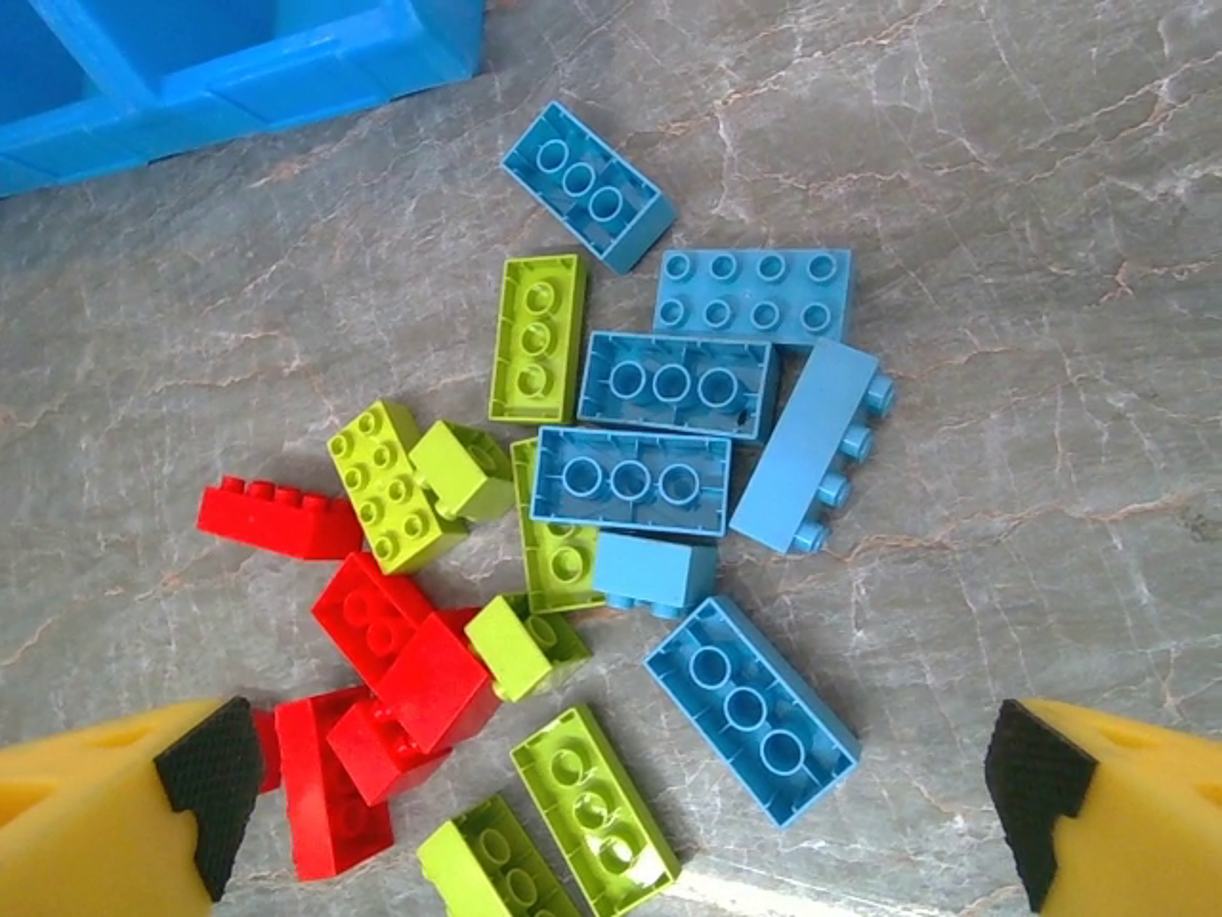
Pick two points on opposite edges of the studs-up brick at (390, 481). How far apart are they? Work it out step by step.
Actual size ≈ 6.5 cm
Edge pixels: (359, 417), (430, 561)
Size in the image = sqrt((430 - 359)^2 + (561 - 417)^2) = 161 px
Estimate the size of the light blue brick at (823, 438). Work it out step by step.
Actual size ≈ 6.2 cm
Edge pixels: (770, 547), (864, 355)
Size in the image = sqrt((864 - 770)^2 + (547 - 355)^2) = 214 px
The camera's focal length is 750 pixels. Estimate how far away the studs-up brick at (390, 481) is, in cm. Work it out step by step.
Distance = focal length * actual size / size in the image = 750 * 6.5 / 161 = 30.3 cm
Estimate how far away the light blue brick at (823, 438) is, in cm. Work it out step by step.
Distance = focal length * actual size / size in the image = 750 * 6.2 / 214 = 21.7 cm
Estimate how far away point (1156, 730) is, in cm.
7.9
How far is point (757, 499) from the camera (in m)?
0.223
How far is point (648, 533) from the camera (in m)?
0.251
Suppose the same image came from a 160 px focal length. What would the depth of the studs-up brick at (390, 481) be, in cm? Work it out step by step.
Distance = focal length * actual size / size in the image = 160 * 6.5 / 161 = 6.5 cm
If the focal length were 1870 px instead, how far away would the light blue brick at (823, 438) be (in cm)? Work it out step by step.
Distance = focal length * actual size / size in the image = 1870 * 6.2 / 214 = 54.2 cm
